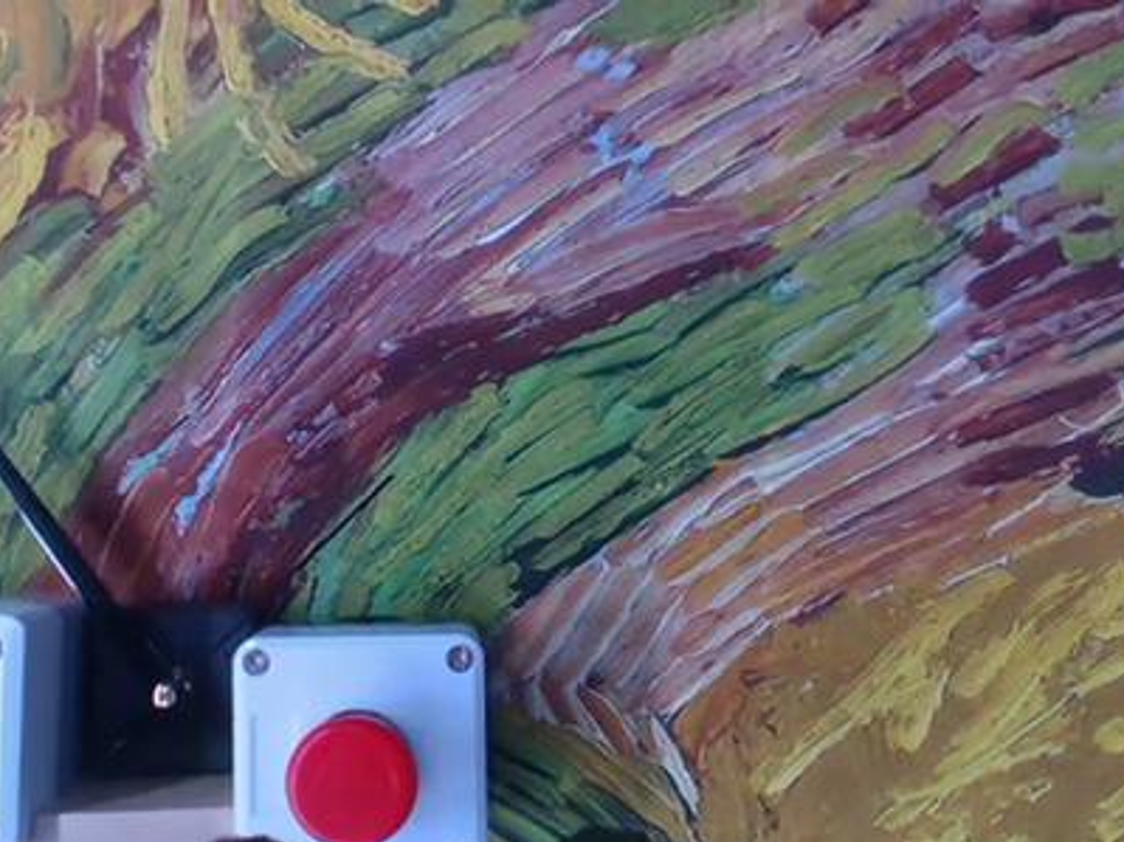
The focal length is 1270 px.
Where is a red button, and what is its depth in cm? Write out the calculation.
Position in the image: (350, 773)
Edges: (288, 782), (415, 782)
Span in pixels = 415 - 288 = 127 px
Physical span ≈ 3.3 cm
Distance from the camera = focal length · physical span / span in pixels = 1270 · 3.3 / 127 = 33.0 cm
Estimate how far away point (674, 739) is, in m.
0.425
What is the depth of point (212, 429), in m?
0.426
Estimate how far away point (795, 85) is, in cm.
42.5
